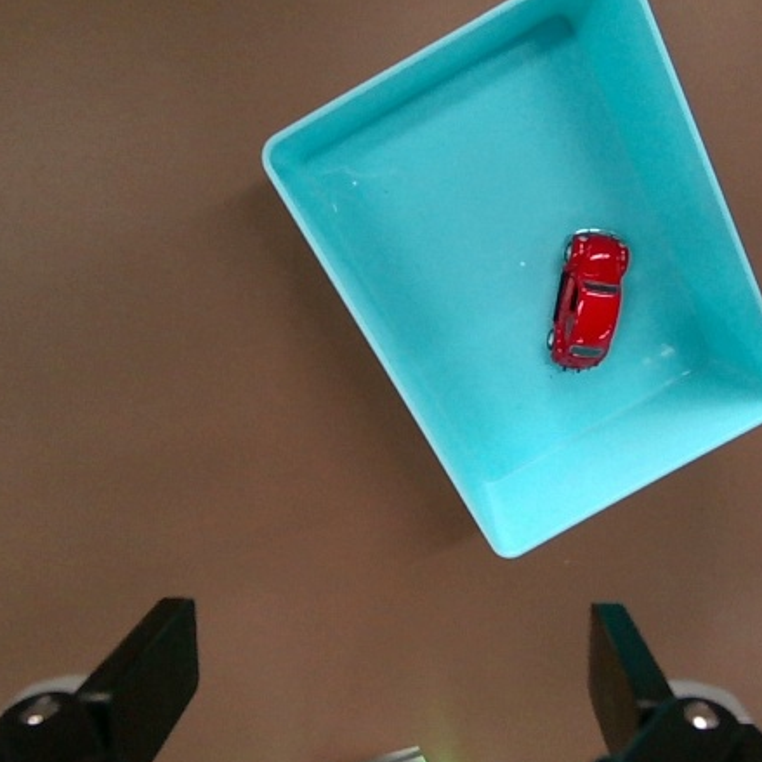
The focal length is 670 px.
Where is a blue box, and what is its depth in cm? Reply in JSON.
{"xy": [436, 188], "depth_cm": 45.4}
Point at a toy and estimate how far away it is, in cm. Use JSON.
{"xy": [591, 285], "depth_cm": 45.0}
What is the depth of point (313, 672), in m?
0.534
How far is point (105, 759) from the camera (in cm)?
8.9
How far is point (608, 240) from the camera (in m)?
0.454
